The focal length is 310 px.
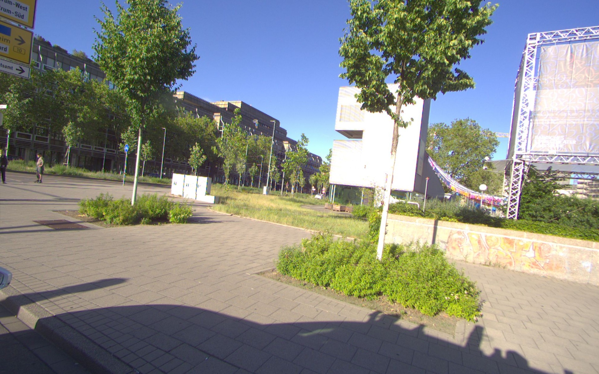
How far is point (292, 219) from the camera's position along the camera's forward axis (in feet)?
37.6

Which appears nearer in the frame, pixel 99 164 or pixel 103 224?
pixel 103 224

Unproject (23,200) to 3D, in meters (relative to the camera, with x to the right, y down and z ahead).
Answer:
(-9.11, 0.16, 10.12)

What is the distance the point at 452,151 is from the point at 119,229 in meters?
79.5

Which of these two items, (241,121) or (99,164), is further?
(99,164)

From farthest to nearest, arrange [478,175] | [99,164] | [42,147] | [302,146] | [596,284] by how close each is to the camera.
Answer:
[99,164], [478,175], [42,147], [302,146], [596,284]

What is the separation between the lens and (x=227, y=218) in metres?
11.1

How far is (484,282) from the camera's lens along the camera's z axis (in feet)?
19.5

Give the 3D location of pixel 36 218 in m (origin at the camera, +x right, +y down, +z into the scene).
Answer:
(-6.26, 0.53, 7.30)

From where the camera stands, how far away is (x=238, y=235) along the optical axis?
781 centimetres

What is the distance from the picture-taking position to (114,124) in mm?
56399

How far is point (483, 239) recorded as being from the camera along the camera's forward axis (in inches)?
306

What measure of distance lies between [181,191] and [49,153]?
2490 inches

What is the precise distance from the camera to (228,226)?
30.0 feet

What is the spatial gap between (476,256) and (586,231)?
6.47 meters

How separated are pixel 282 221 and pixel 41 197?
9.08 metres

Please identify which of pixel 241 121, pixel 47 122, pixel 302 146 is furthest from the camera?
pixel 47 122

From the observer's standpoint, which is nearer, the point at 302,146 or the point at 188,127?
the point at 302,146

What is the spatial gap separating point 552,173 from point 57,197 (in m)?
23.1

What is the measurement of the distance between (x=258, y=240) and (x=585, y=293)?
6.80 m

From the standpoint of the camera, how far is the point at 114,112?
63611mm

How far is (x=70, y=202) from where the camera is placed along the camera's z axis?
1081 cm

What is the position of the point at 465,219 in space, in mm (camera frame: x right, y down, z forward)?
(6819, 946, 12717)
